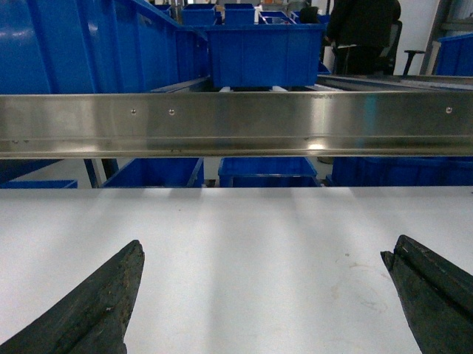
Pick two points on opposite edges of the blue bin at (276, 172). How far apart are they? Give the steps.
Real size: about 42.1 cm
Edges: (219, 172), (316, 172)
Size in pixels = 316 - 219 = 97 px
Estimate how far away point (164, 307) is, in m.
0.330
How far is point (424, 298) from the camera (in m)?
0.088
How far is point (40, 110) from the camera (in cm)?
43.4
